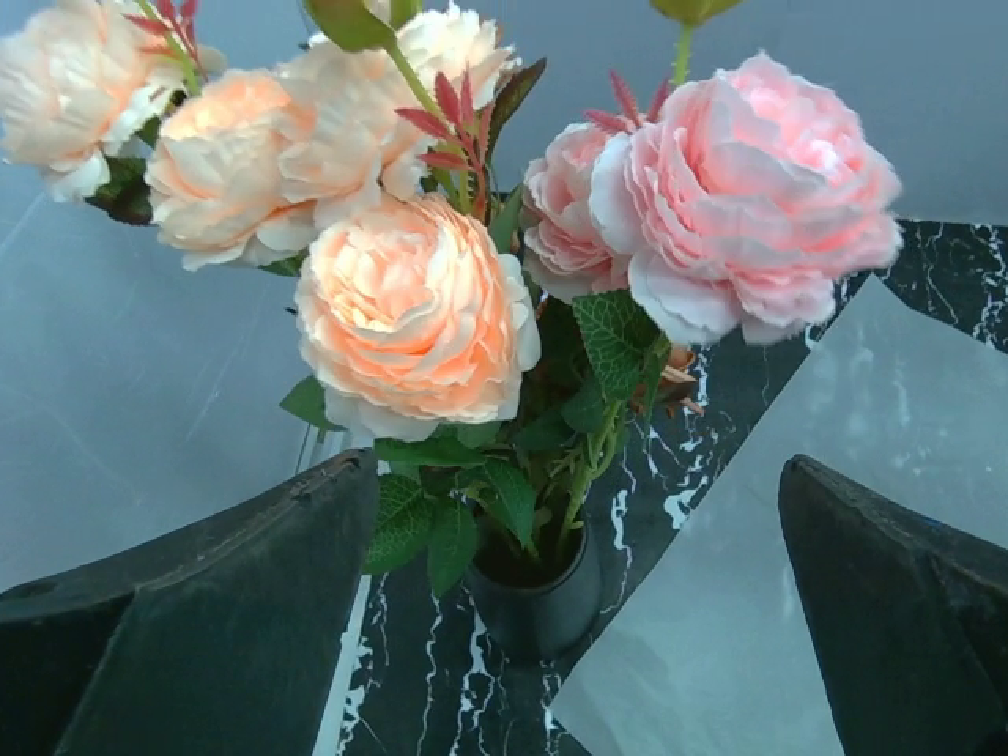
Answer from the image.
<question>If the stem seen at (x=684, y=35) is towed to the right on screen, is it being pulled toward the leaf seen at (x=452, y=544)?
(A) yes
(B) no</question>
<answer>(B)</answer>
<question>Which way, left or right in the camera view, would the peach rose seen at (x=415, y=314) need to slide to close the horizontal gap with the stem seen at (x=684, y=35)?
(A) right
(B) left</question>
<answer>(A)</answer>
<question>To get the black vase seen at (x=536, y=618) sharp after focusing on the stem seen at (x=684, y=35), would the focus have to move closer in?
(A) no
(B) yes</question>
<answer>(A)</answer>
